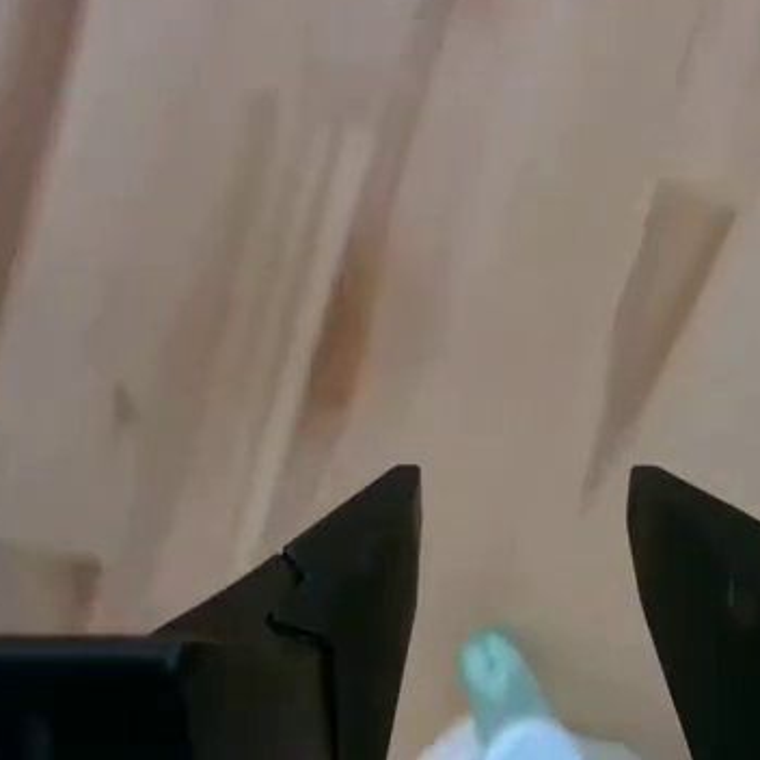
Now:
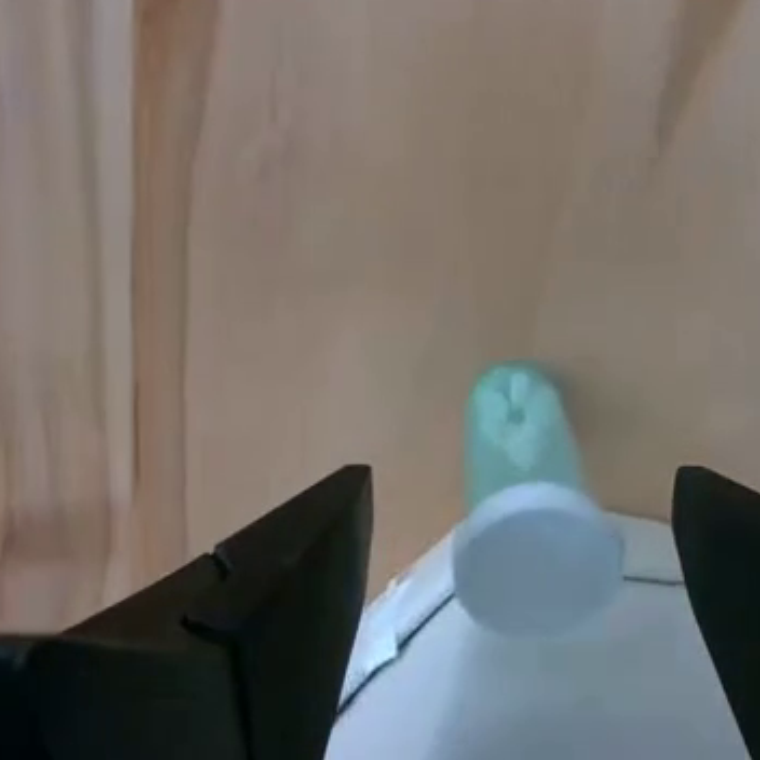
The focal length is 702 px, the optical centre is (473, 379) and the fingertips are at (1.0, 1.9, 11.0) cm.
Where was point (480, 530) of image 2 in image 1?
out of view
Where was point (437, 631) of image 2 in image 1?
out of view
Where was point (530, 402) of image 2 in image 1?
[500, 654]
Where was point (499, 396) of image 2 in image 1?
[480, 649]
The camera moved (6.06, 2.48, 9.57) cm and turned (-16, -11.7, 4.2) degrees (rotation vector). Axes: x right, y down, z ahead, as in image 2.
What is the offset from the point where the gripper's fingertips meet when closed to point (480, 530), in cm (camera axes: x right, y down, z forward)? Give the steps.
Match in image 1: out of view, so can't triangulate
Estimated depth ≈ 12.3 cm
Right of the camera = (x - centre x) * depth / focal length = (480 - 473) * 12.3 / 702 = 0.1 cm
Down from the camera = (y - centre y) * depth / focal length = (530 - 379) * 12.3 / 702 = 2.6 cm
From the fingertips = (right, down, depth) - fingertips = (0.1, 2.6, 12.3) - (1.0, 1.9, 11.0) = (-0.9, 0.7, 1.3) cm
If I closed now, would that point be between the fingertips? maybe
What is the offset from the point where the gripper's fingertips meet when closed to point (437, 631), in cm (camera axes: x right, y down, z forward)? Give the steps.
Match in image 1: out of view, so can't triangulate
Estimated depth ≈ 16.3 cm
Right of the camera = (x - centre x) * depth / focal length = (437 - 473) * 16.3 / 702 = -0.8 cm
Down from the camera = (y - centre y) * depth / focal length = (631 - 379) * 16.3 / 702 = 5.9 cm
From the fingertips = (right, down, depth) - fingertips = (-0.8, 5.9, 16.3) - (1.0, 1.9, 11.0) = (-1.8, 4.0, 5.3) cm
If I closed now, would that point be between the fingertips? no
